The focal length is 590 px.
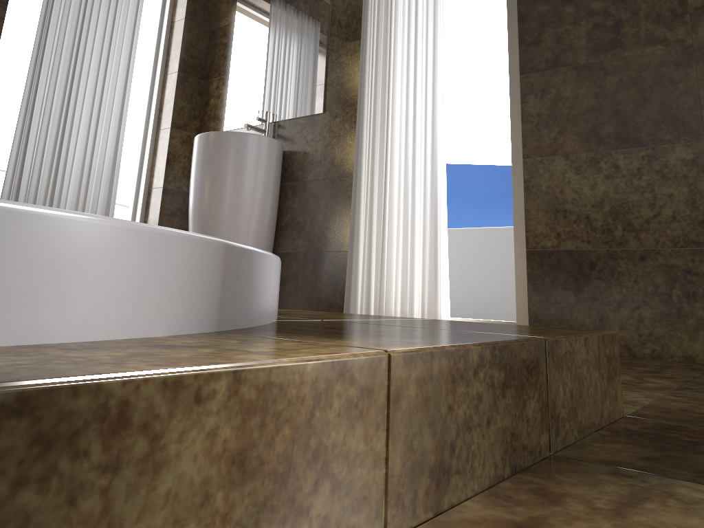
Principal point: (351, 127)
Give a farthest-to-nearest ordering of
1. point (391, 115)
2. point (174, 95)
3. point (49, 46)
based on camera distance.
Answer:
point (174, 95) → point (49, 46) → point (391, 115)

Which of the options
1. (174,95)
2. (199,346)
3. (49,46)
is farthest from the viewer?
(174,95)

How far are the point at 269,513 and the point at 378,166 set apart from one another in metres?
2.42

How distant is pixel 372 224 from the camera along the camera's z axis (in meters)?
2.68

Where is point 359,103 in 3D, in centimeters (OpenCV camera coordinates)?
(4, -12, 291)

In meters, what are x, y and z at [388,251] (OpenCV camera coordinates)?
(0.16, 0.54, 2.59)

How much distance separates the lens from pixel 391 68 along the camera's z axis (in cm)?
286

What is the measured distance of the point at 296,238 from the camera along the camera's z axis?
2996 mm

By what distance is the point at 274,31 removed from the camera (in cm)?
347

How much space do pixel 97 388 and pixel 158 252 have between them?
0.22m

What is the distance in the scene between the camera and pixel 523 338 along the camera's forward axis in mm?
657

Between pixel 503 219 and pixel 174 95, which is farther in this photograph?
pixel 503 219

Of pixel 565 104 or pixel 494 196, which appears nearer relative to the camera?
pixel 565 104

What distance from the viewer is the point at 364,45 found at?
2.99m

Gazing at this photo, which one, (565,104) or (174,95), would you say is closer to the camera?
(565,104)

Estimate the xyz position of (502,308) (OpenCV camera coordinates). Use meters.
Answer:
(1.24, 1.49, 4.89)

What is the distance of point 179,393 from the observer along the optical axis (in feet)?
0.96

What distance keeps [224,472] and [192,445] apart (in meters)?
0.03

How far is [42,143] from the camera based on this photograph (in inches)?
112

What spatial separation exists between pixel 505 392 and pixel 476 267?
471 centimetres

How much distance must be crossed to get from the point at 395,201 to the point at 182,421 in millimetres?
2401

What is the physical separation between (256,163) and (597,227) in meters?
1.55

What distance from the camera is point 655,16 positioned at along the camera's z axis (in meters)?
2.21
